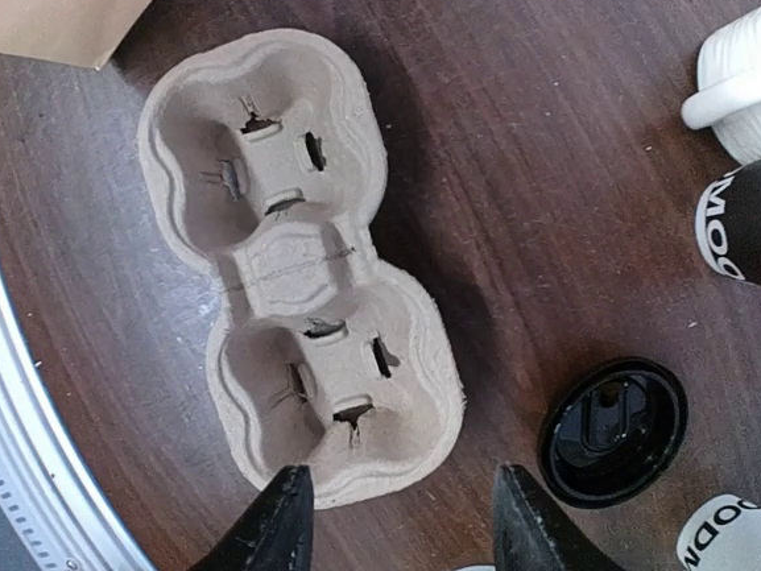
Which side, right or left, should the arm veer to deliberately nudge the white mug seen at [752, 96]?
Right
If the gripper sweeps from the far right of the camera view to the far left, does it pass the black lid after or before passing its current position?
Before
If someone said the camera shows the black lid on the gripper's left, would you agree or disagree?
Disagree
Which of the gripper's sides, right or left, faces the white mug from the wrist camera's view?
Right
